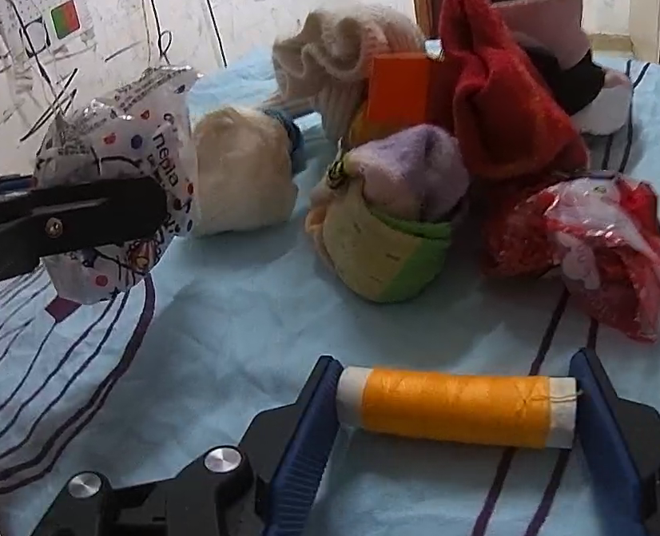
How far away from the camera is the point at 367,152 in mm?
141

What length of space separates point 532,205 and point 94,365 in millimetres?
164

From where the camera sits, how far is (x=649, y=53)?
5.553ft

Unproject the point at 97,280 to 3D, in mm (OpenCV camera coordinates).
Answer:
(-75, 5, 144)

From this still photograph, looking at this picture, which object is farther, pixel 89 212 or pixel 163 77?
pixel 163 77

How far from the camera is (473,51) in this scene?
0.14 meters

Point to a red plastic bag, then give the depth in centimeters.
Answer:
(599, 250), 11.7 centimeters

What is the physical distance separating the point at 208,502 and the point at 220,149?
0.15 m

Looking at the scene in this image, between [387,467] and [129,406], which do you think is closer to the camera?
[387,467]

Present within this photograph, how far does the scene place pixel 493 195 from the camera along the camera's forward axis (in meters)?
0.15

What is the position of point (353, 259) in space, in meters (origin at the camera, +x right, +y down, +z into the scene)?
(0.007, -0.003, 0.153)

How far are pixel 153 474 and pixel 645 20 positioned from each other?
7.925 feet

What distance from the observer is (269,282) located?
182 millimetres

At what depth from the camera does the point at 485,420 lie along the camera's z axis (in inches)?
3.98

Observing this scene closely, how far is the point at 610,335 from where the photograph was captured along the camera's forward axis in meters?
0.12

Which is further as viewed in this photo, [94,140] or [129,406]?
[129,406]

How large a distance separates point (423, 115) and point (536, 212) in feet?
0.16

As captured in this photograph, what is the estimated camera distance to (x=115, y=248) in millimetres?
143
